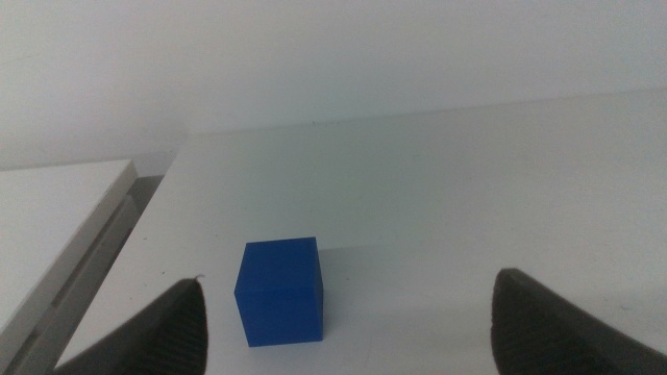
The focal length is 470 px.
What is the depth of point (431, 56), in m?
0.58
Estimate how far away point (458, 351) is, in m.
0.30
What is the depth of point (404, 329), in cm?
31.7
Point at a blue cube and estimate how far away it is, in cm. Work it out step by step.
Location: (278, 293)
Edge pixels: (274, 240), (283, 343)
Apparent span = √((283 - 274)² + (343 - 240)²) = 103 px
True span ≈ 6.8 cm
Distance = focal length × true span / apparent span = 470 × 6.8 / 103 = 31.0 cm
